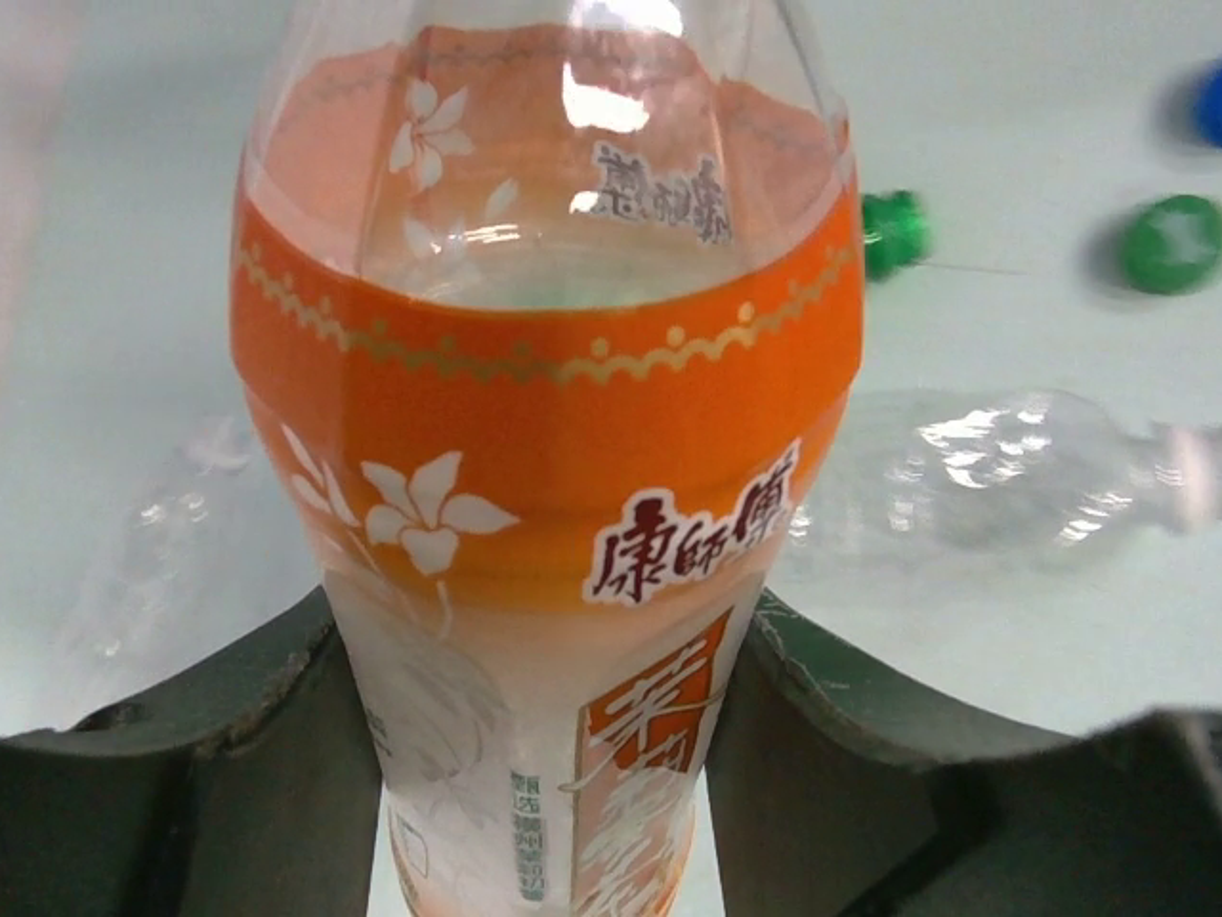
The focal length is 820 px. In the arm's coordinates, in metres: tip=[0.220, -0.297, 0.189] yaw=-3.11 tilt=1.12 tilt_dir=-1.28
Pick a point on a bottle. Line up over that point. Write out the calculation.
Bottle: pixel (978, 488)
Where the gripper would land: (781, 579)
Error right in the picture ≈ 0.070 m
Error up in the picture ≈ 0.026 m
Picture right, in the arm's axes = (cos(yaw), sin(yaw)) = (cos(-3.11), sin(-3.11)) = (-1.000, -0.032)
Picture up, in the arm's axes = (-sin(yaw), cos(yaw)) = (0.032, -1.000)
Move = error right × picture right + error up × picture up = 0.070 × (-1.000, -0.032) + 0.026 × (0.032, -1.000) = (-0.069, -0.028) m
Target = tip + move = (0.220, -0.297) + (-0.069, -0.028) = (0.151, -0.325) m
Length of the move = √((-0.069)² + (-0.028)²) = 0.074 m
Lined up already (within 0.02 m)? 0.074 ≥ 0.02, so no
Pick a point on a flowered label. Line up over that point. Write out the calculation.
Flowered label: pixel (663, 549)
Where the gripper would land: (781, 579)
Error right in the picture ≈ 0.047 m (measured parallel to the ground, though from here the point appears left of the landing spot)
Error up in the picture ≈ -0.003 m
Picture right, in the arm's axes = (cos(yaw), sin(yaw)) = (cos(-3.11), sin(-3.11)) = (-1.000, -0.032)
Picture up, in the arm's axes = (-sin(yaw), cos(yaw)) = (0.032, -1.000)
Move = error right × picture right + error up × picture up = 0.047 × (-1.000, -0.032) + (-0.003) × (0.032, -1.000) = (-0.047, 0.001) m
Target = tip + move = (0.220, -0.297) + (-0.047, 0.001) = (0.173, -0.296) m
Length of the move = √((-0.047)² + 0.001²) = 0.047 m
Lined up already (within 0.02 m)? 0.047 ≥ 0.02, so no
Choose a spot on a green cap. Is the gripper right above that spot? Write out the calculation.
Green cap: pixel (1180, 230)
Where the gripper would land: (781, 579)
Error right in the picture ≈ 0.132 m
Error up in the picture ≈ 0.105 m
Picture right, in the arm's axes = (cos(yaw), sin(yaw)) = (cos(-3.11), sin(-3.11)) = (-1.000, -0.032)
Picture up, in the arm's axes = (-sin(yaw), cos(yaw)) = (0.032, -1.000)
Move = error right × picture right + error up × picture up = 0.132 × (-1.000, -0.032) + 0.105 × (0.032, -1.000) = (-0.129, -0.109) m
Target = tip + move = (0.220, -0.297) + (-0.129, -0.109) = (0.091, -0.406) m
Length of the move = √((-0.129)² + (-0.109)²) = 0.169 m
Lined up (within 0.02 m)? 0.169 ≥ 0.02, so no
